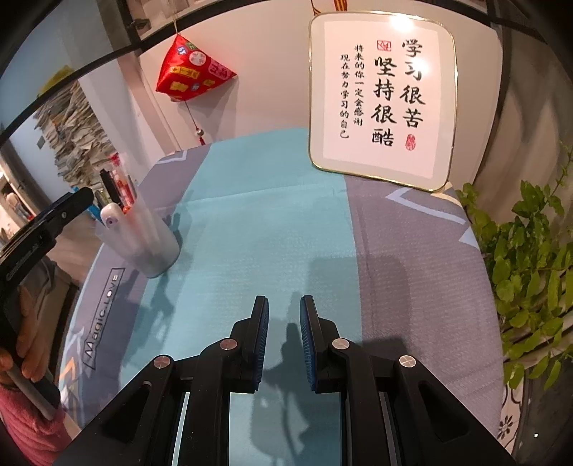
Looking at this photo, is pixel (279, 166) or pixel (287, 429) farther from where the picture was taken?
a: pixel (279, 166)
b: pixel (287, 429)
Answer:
a
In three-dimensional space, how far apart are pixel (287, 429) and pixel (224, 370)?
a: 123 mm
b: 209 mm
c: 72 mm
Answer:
a
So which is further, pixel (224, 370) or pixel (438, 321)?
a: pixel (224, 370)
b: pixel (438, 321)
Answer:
b
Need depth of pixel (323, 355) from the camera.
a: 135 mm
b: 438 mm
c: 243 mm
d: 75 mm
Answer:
d
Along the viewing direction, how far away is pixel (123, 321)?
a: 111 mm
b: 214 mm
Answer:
b
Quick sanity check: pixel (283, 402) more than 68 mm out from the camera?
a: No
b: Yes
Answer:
b
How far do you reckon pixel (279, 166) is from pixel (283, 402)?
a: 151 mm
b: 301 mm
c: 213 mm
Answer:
b
